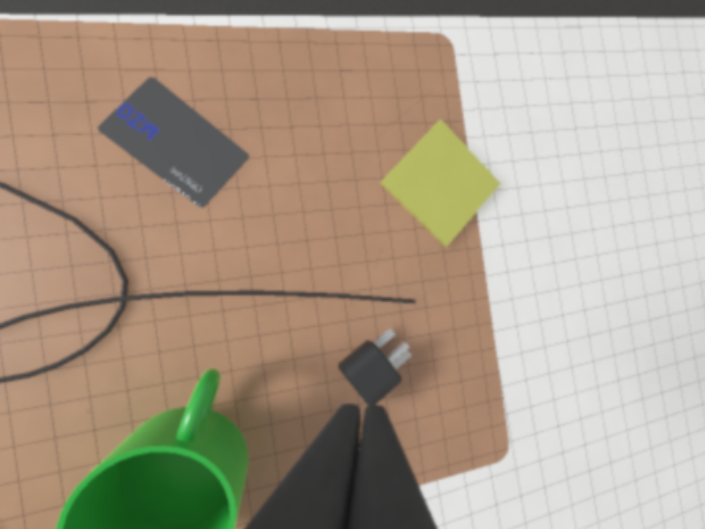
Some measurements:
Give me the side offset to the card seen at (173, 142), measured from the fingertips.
15.1 centimeters to the left, approximately.
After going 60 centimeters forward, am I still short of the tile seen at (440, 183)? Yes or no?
No
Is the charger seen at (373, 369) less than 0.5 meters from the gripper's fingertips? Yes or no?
Yes
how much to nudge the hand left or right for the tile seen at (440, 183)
Best guess: 4.7 centimeters to the right.
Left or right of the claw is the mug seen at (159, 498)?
Hmm, left.
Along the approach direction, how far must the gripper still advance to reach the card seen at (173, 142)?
The card seen at (173, 142): 21.9 centimeters.
